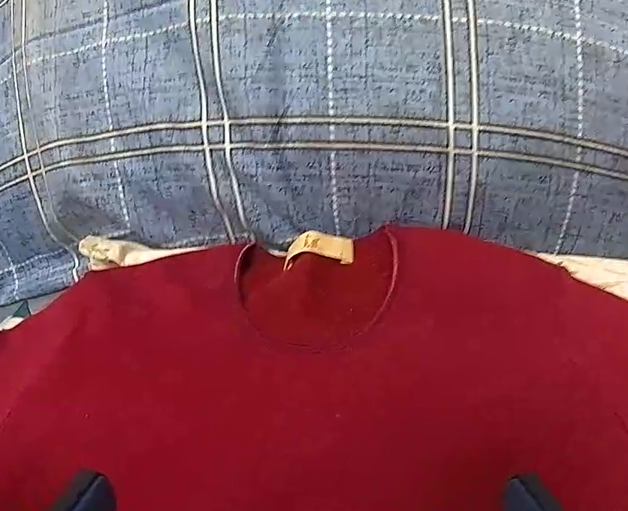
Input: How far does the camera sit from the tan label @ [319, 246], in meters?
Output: About 0.284 meters from the camera.
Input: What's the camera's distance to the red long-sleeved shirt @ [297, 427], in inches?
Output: 7.2 inches.
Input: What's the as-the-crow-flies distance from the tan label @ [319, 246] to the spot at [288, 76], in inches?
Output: The distance is about 4.2 inches.
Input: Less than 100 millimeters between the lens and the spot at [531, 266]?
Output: No
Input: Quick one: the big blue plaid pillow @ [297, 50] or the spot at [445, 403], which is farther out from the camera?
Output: Looks like the big blue plaid pillow @ [297, 50].
